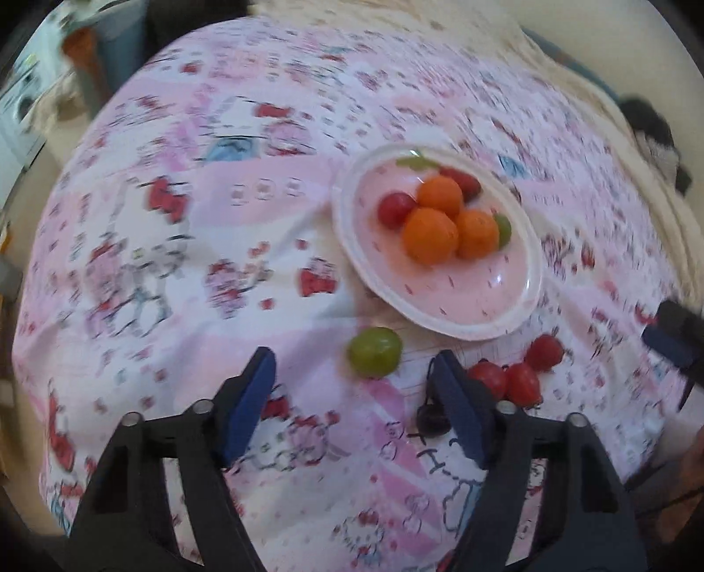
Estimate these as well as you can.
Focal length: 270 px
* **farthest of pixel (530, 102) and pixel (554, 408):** pixel (530, 102)
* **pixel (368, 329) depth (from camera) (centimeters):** 16.2
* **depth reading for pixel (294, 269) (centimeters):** 18.1
